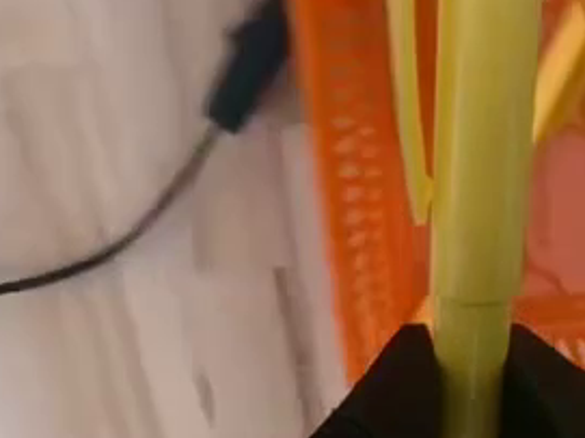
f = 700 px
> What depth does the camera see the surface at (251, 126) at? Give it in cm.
Approx. 24.9 centimetres
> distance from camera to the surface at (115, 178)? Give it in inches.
Approx. 10.4 inches
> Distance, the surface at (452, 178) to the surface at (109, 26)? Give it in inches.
Approx. 7.8 inches
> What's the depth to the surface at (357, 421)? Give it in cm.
Approx. 7.1 centimetres
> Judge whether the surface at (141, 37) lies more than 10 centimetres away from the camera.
Yes
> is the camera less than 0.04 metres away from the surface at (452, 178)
No
